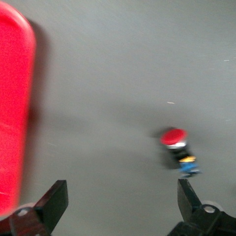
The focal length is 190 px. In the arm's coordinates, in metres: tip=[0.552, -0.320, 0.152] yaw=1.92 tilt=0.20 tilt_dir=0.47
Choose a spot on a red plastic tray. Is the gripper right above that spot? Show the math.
Red plastic tray: at (1, 98)
Where the gripper would land: (126, 130)
Gap right in the image ≈ -0.192 m
Gap up in the image ≈ 0.059 m
Image right, in the arm's axes = (cos(yaw), sin(yaw)) = (cos(1.92), sin(1.92)) = (-0.342, 0.940)
Image up, in the arm's axes = (-sin(yaw), cos(yaw)) = (-0.940, -0.342)
Move = gap right · image right + gap up · image up = -0.192 · (-0.342, 0.940) + 0.059 · (-0.940, -0.342) = (0.010, -0.201) m
Goal = tip + move = (0.552, -0.320) + (0.010, -0.201) = (0.562, -0.521) m
Length of the move = √(0.010² + (-0.201)²) = 0.201 m
Lined up (within 0.02 m)? 0.201 ≥ 0.02, so no
